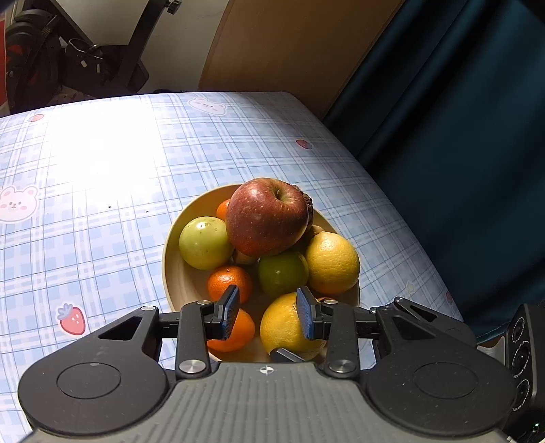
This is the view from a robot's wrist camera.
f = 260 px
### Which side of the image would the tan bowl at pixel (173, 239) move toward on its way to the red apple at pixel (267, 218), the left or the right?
right

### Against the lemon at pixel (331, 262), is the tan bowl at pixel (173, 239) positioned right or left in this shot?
left

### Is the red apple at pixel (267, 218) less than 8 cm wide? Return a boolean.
true

